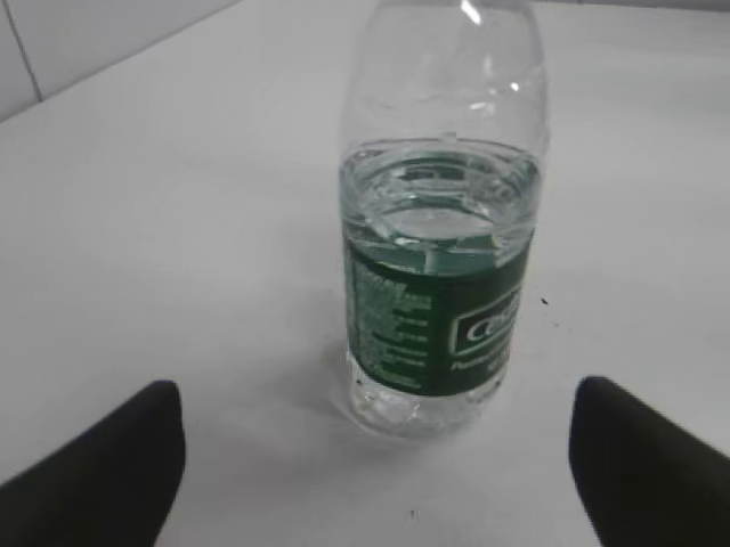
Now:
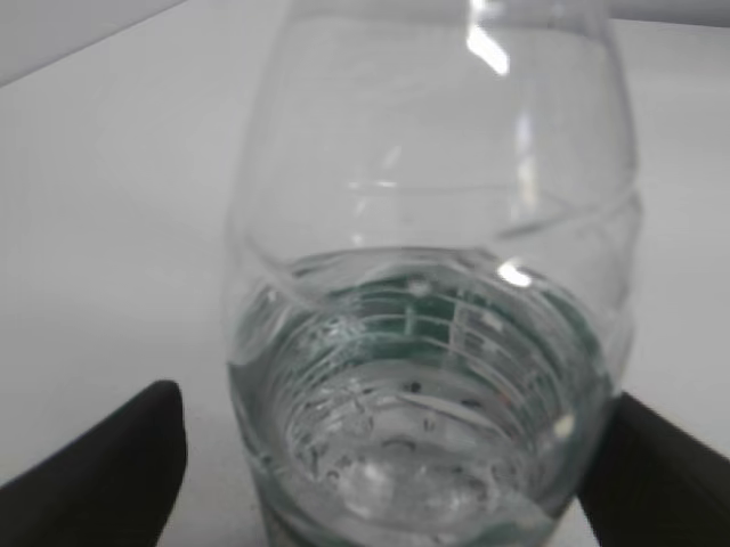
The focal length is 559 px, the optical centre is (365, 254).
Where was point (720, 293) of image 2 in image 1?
[682, 212]
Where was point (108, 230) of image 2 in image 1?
[205, 172]
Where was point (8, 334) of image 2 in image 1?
[145, 238]
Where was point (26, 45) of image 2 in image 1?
[118, 34]
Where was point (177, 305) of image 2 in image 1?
[263, 221]
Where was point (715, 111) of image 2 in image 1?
[705, 78]
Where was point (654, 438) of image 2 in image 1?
on the gripper
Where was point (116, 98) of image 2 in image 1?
[196, 76]
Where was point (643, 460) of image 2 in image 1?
on the gripper
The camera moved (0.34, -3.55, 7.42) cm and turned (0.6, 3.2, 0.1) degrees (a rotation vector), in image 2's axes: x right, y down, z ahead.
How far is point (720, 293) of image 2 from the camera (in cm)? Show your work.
Same point in image 1: (682, 212)
Lens distortion: small
With the camera's turn undone = (682, 212) rotated by (-0.6, -3.2, -0.1) degrees = (642, 219)
Shift in x = 642 − 720 = -78 px
Pixels from centre = 642 − 365 = 277 px
Depth = (focal length × move right − pixels from centre × move ahead) / shift = (559 × 0.34 − 277 × 7.42) / (-78) = (190.06 − 2055.34) / (-78) = -1865.28 / (-78) = 23.9 cm
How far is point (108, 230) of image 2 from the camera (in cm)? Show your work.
Same point in image 1: (205, 172)
Lens distortion: small
With the camera's turn undone = (205, 172) rotated by (-0.6, -3.2, -0.1) degrees = (171, 177)
Shift in x = 171 − 108 = 63 px
Pixels from centre = 171 − 365 = -194 px
Depth = (focal length × move right − pixels from centre × move ahead) / shift = (559 × 0.34 − (-194) × 7.42) / 63 = (190.06 − (-1439.48)) / 63 = 1629.54 / 63 = 25.9 cm
